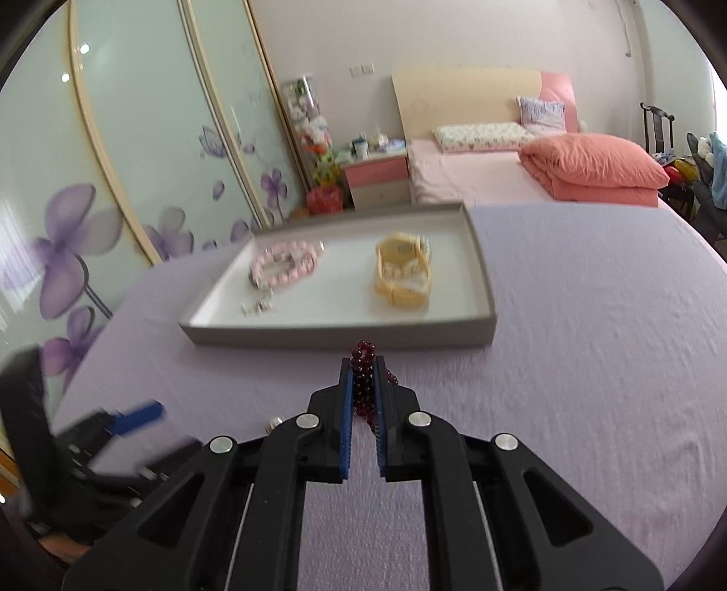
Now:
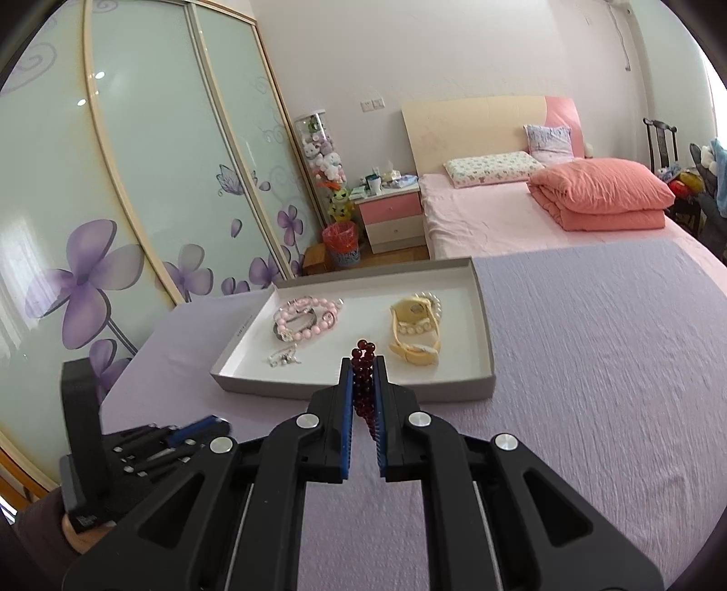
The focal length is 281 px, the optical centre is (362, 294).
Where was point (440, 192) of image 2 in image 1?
[428, 157]
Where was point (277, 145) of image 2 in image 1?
[262, 109]
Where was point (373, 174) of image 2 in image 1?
[360, 138]
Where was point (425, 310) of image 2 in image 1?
[413, 250]
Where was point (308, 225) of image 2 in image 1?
[292, 189]
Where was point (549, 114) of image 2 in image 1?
[543, 89]
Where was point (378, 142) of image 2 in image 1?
[366, 107]
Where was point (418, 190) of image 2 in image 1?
[406, 155]
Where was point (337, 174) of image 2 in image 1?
[323, 138]
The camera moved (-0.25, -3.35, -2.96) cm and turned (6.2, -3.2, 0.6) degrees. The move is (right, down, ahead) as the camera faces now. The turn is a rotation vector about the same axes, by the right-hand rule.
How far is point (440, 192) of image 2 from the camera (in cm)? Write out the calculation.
In image 1: (428, 157)
Lens distortion: too large to triangulate
Depth: about 162.5 cm
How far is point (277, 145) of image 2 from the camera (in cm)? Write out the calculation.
In image 1: (262, 109)
Lens distortion: too large to triangulate
Depth: about 176.4 cm
